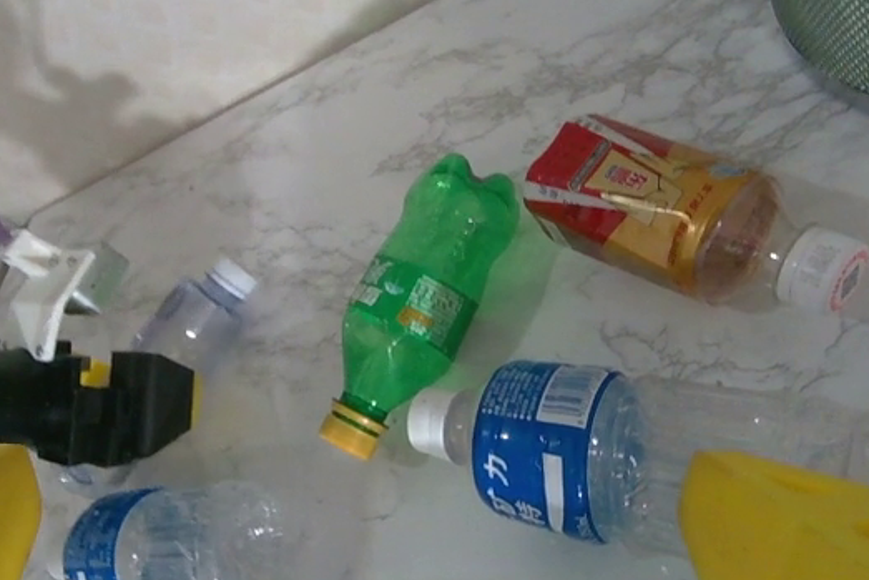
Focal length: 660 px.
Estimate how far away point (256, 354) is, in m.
0.45
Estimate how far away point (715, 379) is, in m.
0.27
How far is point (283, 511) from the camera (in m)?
0.36
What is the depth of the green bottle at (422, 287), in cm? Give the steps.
True span ≈ 15.1 cm
Endpoints: (342, 447), (477, 178)
Span in pixels = √((477 - 342)² + (447 - 178)²) = 301 px
Depth = focal length × true span / span in pixels = 660 × 15.1 / 301 = 33.1 cm
